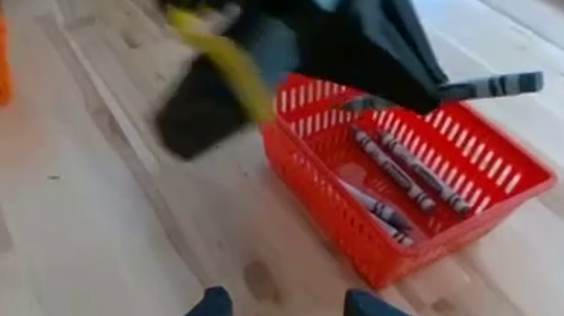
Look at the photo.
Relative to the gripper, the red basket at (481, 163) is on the right.
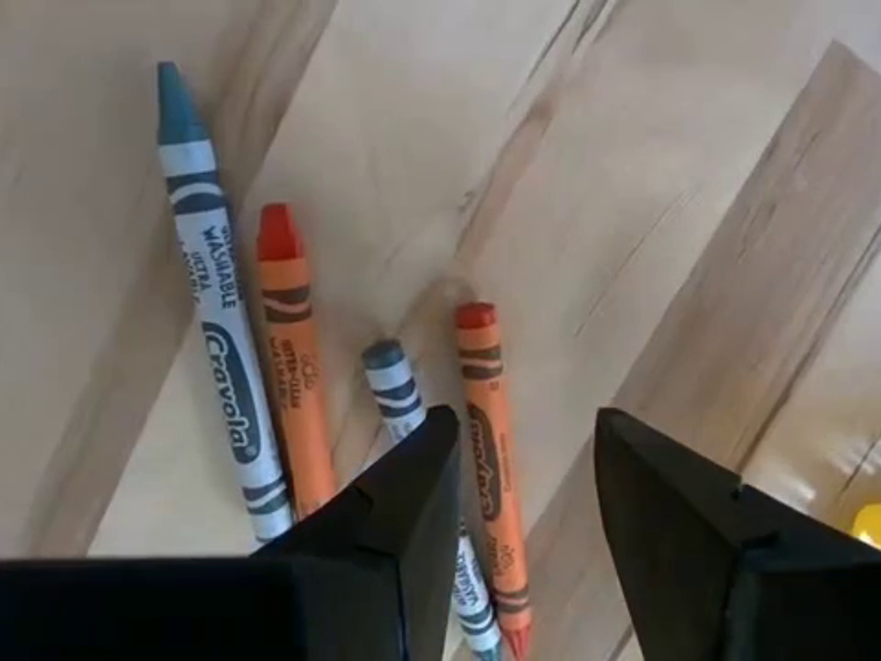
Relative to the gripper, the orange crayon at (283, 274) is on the left.
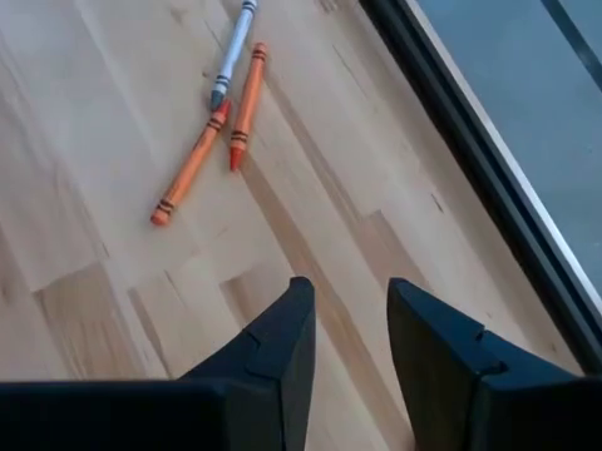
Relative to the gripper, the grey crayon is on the left.
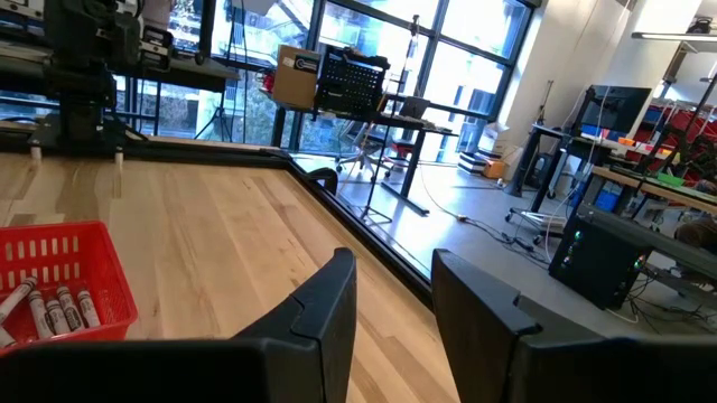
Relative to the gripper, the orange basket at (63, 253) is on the left.
